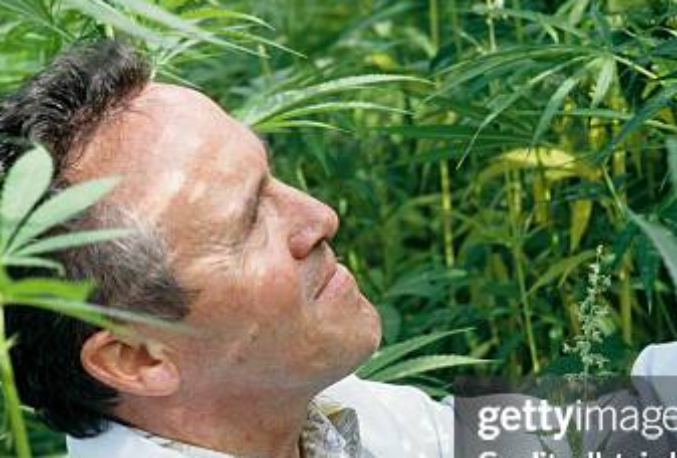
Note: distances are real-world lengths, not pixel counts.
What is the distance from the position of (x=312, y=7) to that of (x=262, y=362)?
1361 millimetres

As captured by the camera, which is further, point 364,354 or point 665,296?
point 665,296

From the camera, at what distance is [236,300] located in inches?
52.7

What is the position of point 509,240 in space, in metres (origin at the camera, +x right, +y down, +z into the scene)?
(0.18, 0.01, 1.80)

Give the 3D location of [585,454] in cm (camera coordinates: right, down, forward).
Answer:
(22, 20, 149)

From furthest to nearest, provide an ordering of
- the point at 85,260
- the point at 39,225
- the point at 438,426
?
the point at 438,426 → the point at 85,260 → the point at 39,225

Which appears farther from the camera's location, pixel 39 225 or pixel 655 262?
pixel 655 262

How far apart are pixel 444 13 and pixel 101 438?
0.98 m

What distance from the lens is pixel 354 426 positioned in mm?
1514

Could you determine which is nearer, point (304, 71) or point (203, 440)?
point (203, 440)

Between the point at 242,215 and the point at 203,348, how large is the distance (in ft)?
0.36

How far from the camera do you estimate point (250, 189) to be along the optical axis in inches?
53.8

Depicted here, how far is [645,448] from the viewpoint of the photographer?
1.52 m

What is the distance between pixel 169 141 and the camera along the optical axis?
1333 mm

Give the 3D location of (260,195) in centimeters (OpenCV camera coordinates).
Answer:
(-6, -3, 139)

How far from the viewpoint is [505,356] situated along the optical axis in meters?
1.77

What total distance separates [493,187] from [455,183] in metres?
0.07

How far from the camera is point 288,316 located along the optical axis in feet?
4.41

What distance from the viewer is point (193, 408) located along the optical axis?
1.39 meters

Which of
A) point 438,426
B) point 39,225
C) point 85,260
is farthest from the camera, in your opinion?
point 438,426

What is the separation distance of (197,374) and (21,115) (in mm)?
259

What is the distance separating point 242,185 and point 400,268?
0.82 metres

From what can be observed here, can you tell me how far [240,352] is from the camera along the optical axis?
53.2 inches
